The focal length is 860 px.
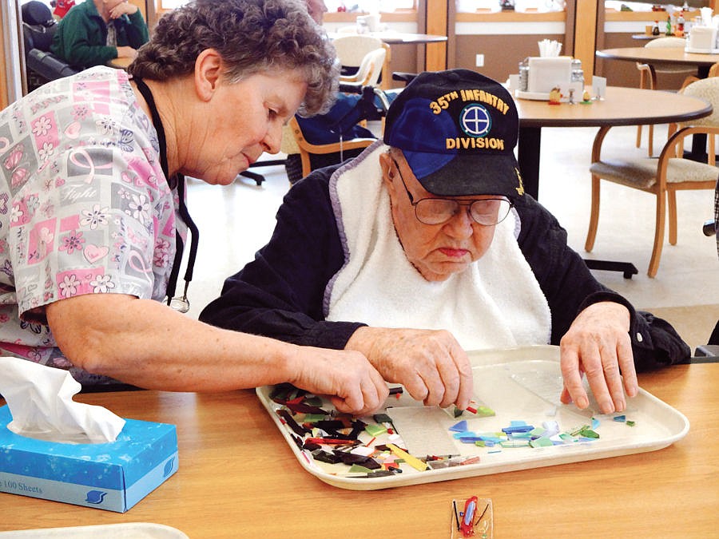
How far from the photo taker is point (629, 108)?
3.93 metres

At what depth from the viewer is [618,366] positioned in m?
1.32

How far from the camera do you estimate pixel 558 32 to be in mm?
10672

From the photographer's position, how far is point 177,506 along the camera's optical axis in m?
0.98

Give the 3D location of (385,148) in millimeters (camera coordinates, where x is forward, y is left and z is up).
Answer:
(1646, -50, 232)

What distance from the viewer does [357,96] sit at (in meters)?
4.59

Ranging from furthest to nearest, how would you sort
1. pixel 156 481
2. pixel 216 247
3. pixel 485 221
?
pixel 216 247 > pixel 485 221 > pixel 156 481

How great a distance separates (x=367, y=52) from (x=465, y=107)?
18.8 ft

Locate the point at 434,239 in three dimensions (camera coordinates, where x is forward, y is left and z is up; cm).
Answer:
(156, -14, 5)

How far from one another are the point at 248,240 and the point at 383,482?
4118 mm

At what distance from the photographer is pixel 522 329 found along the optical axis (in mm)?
1662

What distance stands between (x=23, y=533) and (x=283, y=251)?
77 centimetres

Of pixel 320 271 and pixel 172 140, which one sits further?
pixel 320 271

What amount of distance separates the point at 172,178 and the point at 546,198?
505 cm

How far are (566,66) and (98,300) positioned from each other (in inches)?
135

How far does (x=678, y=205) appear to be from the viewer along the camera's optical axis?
19.5ft

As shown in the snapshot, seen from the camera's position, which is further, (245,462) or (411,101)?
(411,101)

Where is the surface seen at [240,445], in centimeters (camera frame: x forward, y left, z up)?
(114, 16, -23)

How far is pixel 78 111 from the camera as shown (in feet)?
3.88

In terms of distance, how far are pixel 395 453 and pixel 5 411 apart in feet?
1.62

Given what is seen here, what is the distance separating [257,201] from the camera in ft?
19.9

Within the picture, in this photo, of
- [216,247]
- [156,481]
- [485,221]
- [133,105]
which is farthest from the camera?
[216,247]

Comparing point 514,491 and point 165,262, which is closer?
point 514,491
